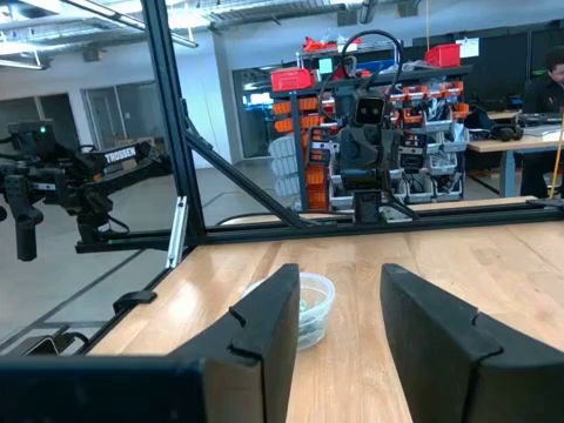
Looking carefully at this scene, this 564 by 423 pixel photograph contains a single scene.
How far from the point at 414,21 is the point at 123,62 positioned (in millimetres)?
3795

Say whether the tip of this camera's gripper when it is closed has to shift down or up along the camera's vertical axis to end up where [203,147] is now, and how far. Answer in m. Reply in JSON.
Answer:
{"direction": "up", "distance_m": 0.145}

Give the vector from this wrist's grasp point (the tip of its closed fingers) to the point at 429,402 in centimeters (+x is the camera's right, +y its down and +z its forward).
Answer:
(1.3, 1.9, -3.5)

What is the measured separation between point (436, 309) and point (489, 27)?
529.9 cm

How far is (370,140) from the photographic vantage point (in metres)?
0.582

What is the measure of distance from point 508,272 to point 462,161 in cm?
184.4

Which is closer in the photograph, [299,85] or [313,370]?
[313,370]

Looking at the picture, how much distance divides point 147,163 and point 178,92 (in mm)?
259

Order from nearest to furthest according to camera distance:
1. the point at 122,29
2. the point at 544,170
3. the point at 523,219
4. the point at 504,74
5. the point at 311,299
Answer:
the point at 311,299 < the point at 523,219 < the point at 544,170 < the point at 504,74 < the point at 122,29

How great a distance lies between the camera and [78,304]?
249.3 centimetres

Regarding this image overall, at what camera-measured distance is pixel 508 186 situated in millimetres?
2395

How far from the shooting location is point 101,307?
2434 millimetres

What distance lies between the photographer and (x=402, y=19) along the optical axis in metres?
4.550

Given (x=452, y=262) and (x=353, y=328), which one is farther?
(x=452, y=262)

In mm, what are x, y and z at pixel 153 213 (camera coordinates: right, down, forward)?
(-1179, 17, 3560)

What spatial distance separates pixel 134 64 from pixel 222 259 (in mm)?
5287

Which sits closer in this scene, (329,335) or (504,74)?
(329,335)

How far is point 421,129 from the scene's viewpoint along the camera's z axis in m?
2.134

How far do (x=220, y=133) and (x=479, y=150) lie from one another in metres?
3.794

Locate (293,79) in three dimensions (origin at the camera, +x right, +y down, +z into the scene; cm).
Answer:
(8.5, -97.1, 279.7)

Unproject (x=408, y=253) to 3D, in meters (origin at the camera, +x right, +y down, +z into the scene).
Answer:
(0.211, 0.070, 0.625)

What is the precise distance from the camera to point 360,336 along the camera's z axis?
0.420m

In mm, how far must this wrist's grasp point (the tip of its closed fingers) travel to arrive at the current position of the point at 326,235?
650

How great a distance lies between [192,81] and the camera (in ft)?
16.854

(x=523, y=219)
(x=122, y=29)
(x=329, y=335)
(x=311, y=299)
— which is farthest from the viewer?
(x=122, y=29)

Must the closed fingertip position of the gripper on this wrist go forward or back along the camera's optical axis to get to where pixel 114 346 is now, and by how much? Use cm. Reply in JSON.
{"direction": "forward", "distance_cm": 36.4}

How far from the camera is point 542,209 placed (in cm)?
68.4
